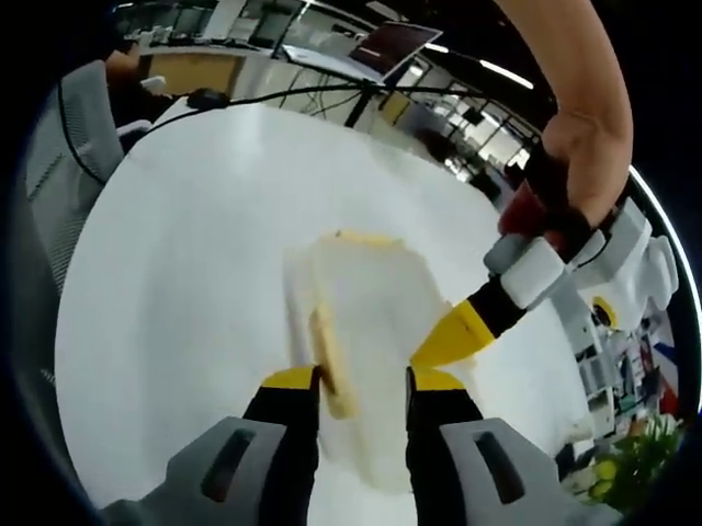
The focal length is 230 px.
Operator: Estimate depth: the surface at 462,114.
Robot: Depth: 3700 mm.
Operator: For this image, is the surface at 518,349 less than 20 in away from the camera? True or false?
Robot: True
